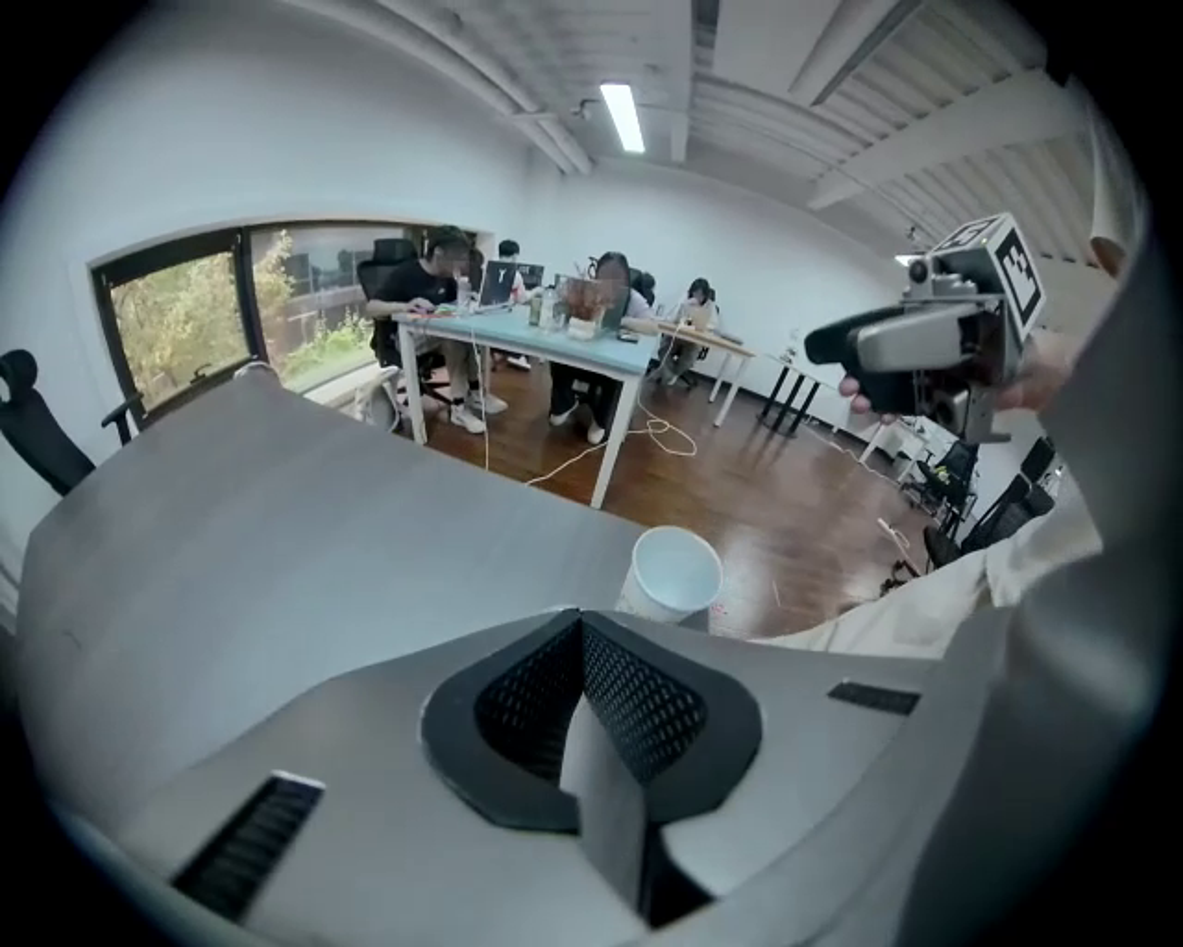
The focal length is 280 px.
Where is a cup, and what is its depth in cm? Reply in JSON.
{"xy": [671, 570], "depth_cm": 23.3}
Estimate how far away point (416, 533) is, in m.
0.270
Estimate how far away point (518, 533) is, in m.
0.300
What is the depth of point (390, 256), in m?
1.279
